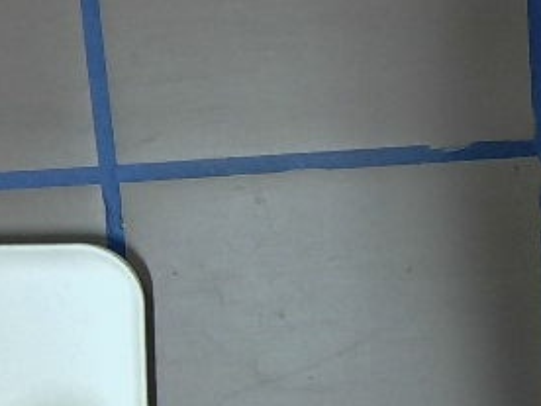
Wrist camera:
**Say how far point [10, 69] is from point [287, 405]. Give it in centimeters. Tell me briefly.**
About 24.0 cm.

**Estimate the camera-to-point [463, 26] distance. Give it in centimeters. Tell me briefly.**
About 47.3 cm from the camera.

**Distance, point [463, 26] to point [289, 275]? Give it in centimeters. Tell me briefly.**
They're about 16.8 cm apart.

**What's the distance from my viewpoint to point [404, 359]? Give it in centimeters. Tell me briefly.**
I'd estimate 51.6 cm.

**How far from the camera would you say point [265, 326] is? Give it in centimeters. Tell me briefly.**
52.1 cm.

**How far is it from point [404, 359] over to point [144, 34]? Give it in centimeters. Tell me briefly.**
About 23.0 cm, straight-line.

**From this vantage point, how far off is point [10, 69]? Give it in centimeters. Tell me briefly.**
I'd estimate 50.6 cm.

